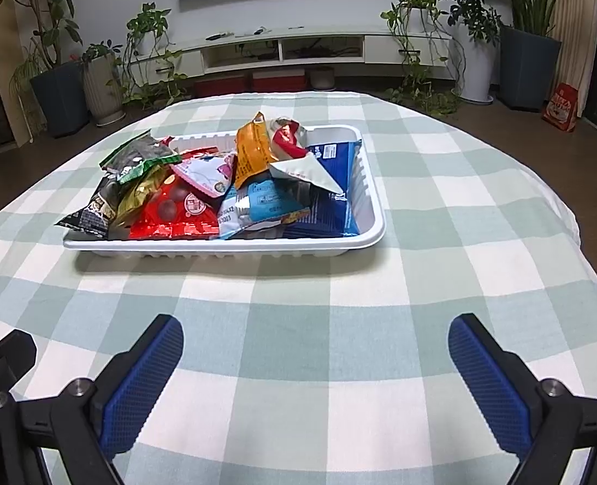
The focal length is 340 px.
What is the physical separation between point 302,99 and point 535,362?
1.601 ft

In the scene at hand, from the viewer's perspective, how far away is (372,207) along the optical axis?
9.62 inches

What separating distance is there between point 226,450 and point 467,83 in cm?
219.9

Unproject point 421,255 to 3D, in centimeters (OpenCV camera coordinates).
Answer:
(9.2, 1.1, 24.0)

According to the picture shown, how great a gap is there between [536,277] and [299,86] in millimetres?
2035

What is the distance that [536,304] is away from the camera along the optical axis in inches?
7.35

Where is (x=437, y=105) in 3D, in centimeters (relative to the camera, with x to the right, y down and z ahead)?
(79.1, -77.5, 167.7)

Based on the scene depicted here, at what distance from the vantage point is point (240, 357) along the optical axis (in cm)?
19.2

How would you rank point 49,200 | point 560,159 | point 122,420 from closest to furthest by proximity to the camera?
1. point 122,420
2. point 49,200
3. point 560,159

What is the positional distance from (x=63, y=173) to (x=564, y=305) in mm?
610

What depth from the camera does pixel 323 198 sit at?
257mm

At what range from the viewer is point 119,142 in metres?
0.46

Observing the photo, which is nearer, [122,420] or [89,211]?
[122,420]

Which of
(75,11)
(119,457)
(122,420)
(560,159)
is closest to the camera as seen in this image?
(122,420)

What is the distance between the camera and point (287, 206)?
9.93 inches

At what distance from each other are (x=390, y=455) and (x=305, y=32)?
207.9 cm

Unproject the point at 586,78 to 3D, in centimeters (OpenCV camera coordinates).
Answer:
(195.5, -108.7, 143.3)

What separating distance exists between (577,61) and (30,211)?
8.920ft

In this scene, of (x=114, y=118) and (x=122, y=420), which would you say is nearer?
(x=122, y=420)

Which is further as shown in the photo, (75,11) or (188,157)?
(75,11)

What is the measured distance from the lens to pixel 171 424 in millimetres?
159

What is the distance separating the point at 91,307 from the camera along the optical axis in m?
0.23

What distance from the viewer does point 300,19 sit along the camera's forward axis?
1828mm
